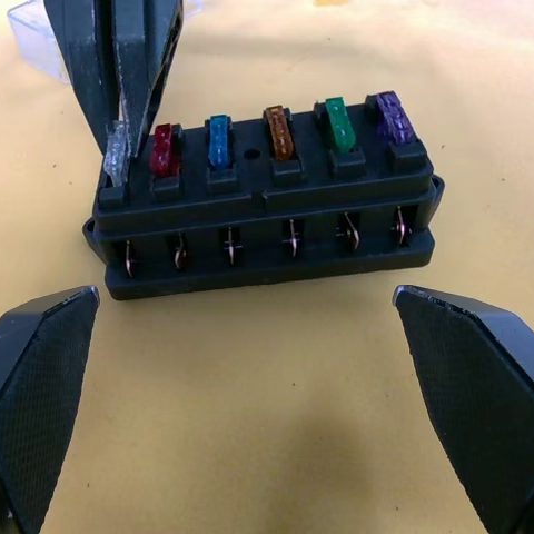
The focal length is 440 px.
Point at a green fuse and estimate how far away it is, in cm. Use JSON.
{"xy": [343, 132], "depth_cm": 11.8}
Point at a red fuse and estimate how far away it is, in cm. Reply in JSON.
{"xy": [165, 158], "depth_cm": 11.8}
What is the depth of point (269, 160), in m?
0.123
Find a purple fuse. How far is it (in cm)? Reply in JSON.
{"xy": [395, 125], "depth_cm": 11.9}
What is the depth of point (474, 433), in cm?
7.2
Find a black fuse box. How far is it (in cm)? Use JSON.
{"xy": [328, 211], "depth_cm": 11.9}
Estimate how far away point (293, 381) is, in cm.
11.4
